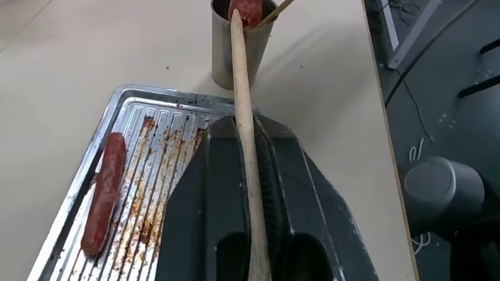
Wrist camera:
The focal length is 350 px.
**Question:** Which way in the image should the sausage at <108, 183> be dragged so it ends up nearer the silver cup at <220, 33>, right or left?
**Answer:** right

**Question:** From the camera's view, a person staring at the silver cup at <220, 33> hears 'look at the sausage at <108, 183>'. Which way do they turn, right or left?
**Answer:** left

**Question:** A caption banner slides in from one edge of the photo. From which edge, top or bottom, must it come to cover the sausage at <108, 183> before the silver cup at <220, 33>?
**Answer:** bottom

